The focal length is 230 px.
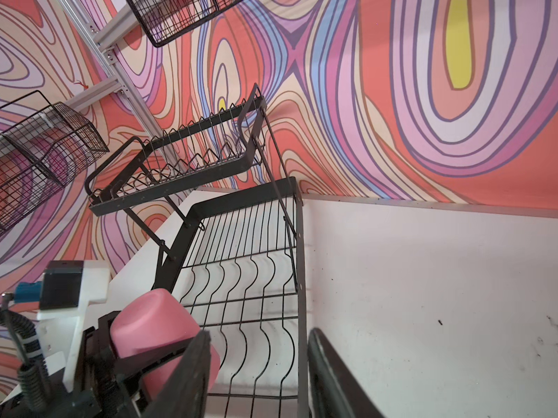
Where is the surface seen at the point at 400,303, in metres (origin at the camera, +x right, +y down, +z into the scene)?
(0.166, 0.124, 0.346)

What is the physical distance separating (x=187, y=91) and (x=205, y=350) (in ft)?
2.091

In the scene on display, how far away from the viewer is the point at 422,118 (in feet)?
1.297

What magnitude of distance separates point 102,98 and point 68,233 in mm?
361

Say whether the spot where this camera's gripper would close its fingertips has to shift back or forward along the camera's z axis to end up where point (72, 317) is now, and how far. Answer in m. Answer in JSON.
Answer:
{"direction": "forward", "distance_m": 0.077}

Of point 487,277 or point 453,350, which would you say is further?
point 487,277

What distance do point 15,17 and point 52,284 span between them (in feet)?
2.215

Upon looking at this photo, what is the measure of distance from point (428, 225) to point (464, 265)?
0.079 m

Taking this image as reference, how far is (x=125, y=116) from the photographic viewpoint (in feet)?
2.168

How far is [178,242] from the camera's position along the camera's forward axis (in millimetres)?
512

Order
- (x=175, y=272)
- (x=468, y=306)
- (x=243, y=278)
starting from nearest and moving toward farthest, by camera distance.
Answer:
1. (x=468, y=306)
2. (x=243, y=278)
3. (x=175, y=272)

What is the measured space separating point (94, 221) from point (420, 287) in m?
0.772

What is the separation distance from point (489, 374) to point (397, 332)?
0.281ft

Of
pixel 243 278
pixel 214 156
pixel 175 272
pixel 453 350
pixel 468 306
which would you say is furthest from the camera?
pixel 214 156

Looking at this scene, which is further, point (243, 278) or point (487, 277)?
point (243, 278)

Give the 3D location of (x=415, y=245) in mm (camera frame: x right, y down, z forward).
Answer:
(215, 55, 400)

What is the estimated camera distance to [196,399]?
2.80 inches

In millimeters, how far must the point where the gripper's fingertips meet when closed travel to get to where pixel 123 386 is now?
151

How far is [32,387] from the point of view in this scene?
0.505 feet

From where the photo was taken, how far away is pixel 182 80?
56.8 cm

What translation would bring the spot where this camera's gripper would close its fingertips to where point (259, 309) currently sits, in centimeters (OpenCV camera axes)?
(-2.3, 10.3, 28.4)

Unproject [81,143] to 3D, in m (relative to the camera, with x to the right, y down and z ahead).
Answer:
(-0.514, -0.161, 0.556)

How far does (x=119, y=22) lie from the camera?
48.5 centimetres

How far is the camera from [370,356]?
31.2cm

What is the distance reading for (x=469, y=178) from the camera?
1.380 ft

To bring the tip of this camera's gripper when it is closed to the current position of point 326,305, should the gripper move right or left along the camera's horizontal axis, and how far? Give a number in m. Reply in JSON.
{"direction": "right", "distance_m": 0.082}
